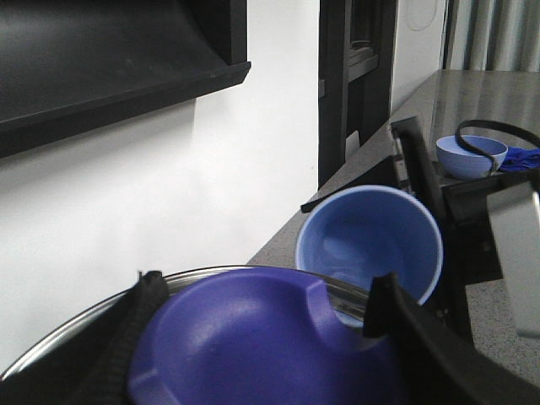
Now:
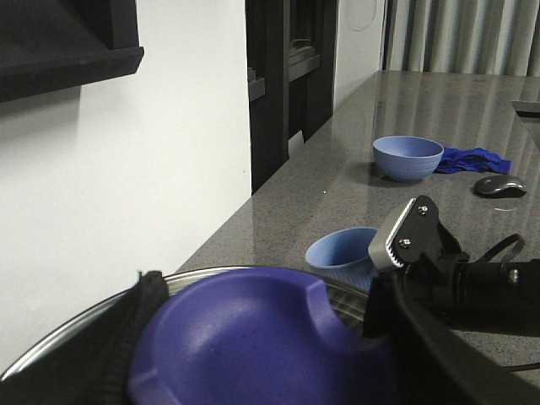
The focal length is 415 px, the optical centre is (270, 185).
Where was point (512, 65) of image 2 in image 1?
out of view
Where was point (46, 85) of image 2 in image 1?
[188, 95]
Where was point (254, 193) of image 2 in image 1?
[320, 188]
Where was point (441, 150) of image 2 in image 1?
[505, 150]
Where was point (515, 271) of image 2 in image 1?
moved
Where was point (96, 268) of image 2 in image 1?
[200, 244]
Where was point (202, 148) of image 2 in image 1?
[280, 145]
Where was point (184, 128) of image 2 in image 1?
[267, 128]
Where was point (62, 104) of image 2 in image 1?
[187, 108]
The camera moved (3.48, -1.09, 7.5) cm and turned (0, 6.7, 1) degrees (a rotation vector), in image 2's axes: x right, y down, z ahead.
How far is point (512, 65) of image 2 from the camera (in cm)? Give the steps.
Same point in image 1: out of view, so can't triangulate
Depth by eye ≈ 202.9 cm
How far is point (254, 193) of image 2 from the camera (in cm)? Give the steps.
Same point in image 1: (320, 188)
Lens distortion: small
With the camera's turn undone = (320, 188) rotated by (0, -6.7, -1) degrees = (271, 188)
Shift in x = 271 − 254 = 17 px
Pixels from centre = 271 − 270 = 1 px
Depth = (focal length × move right − pixels from centre × move ahead) / shift = (415 × 3.48 − 1 × 7.5) / 17 = (1444.2 − 7.5) / 17 = 1436.7 / 17 = 84.5 cm
